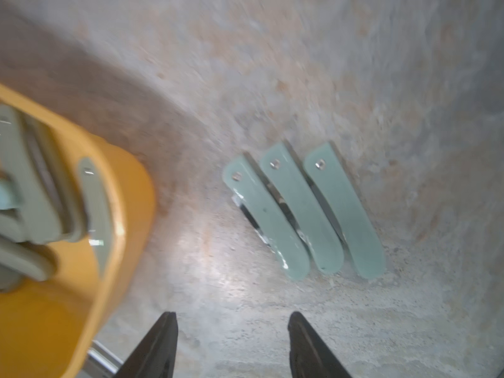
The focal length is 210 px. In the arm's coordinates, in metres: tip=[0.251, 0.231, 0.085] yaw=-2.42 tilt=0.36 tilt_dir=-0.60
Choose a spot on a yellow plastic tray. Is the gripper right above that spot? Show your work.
Yellow plastic tray: pixel (26, 332)
Spot straight below the gripper: (241, 253)
Gap right in the picture: about -0.173 m
Gap up in the picture: about -0.061 m
Picture right, in the arm's axes = (cos(yaw), sin(yaw)) = (cos(-2.42), sin(-2.42)) = (-0.751, -0.661)
Picture up, in the arm's axes = (-sin(yaw), cos(yaw)) = (0.661, -0.751)
Move = gap right * picture right + gap up * picture up = -0.173 * (-0.751, -0.661) + (-0.061) * (0.661, -0.751) = (0.090, 0.160) m
New position = tip + move = (0.251, 0.231) + (0.090, 0.160) = (0.341, 0.391) m
Distance to move = sqrt(0.090^2 + 0.160^2) = 0.184 m
Lined up (within 0.02 m)? 0.184 >= 0.02, so no
